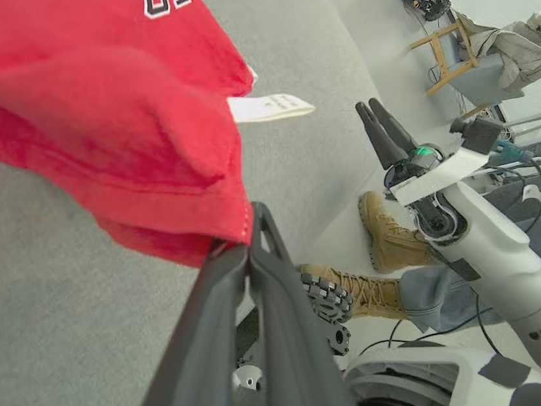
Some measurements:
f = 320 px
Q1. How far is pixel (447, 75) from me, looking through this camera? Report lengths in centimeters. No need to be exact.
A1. ~201 cm

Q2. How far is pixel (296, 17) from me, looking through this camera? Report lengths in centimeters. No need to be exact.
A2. ~46 cm

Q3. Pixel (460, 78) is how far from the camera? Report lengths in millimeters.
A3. ~2058 mm

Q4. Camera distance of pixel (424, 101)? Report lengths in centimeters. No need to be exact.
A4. ~218 cm

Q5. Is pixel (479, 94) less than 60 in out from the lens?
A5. nope

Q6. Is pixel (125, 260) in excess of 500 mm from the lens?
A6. nope

